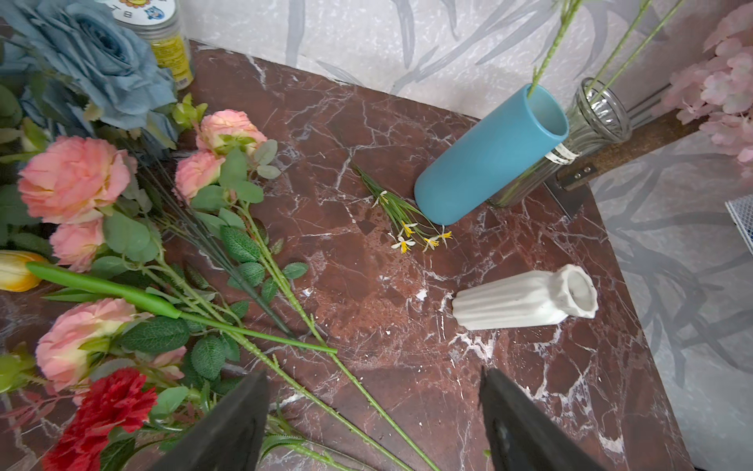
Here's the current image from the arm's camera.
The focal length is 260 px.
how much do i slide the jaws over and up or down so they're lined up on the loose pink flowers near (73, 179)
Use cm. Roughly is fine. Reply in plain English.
Move the gripper 23 cm left and 3 cm up.
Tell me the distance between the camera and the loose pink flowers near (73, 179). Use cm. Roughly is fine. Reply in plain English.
Around 20 cm.
